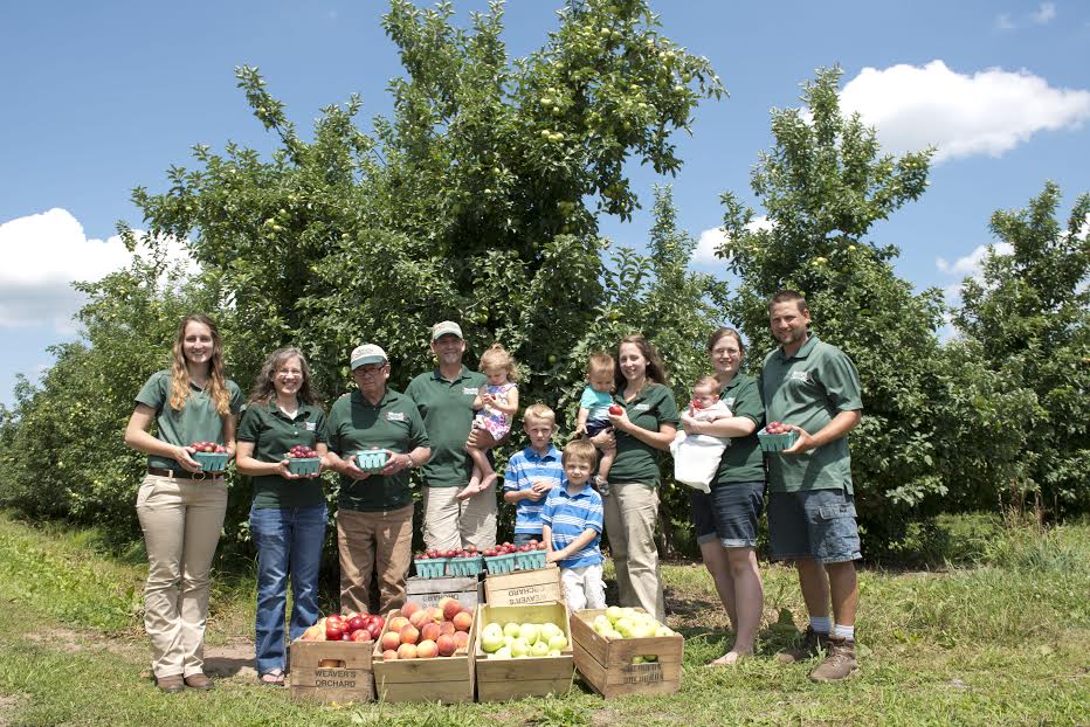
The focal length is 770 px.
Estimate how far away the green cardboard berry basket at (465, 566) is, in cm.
545.3
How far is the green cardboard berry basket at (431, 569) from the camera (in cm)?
542.6
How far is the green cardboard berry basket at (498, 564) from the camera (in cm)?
540.6
